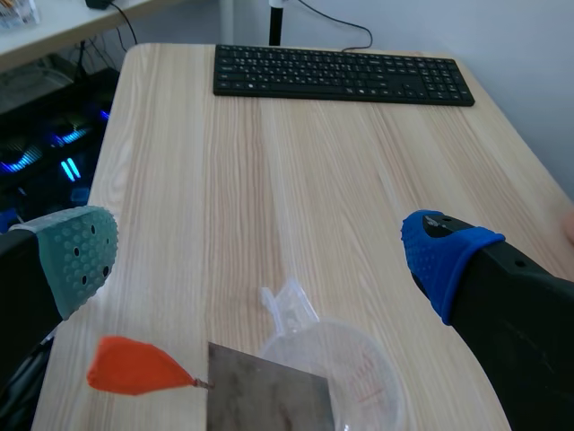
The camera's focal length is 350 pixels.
depth to point (100, 318) (metres): 0.305
Euclidean distance point (73, 366) to point (241, 392) (metres): 0.171
range to point (96, 47) (metres): 0.978
d(point (96, 47), point (100, 318)) (metres): 0.958
point (241, 392) depth (from camera) (metres): 0.196
point (481, 343) distance from point (228, 387) (metres): 0.146
point (228, 387) depth estimate (metres): 0.189
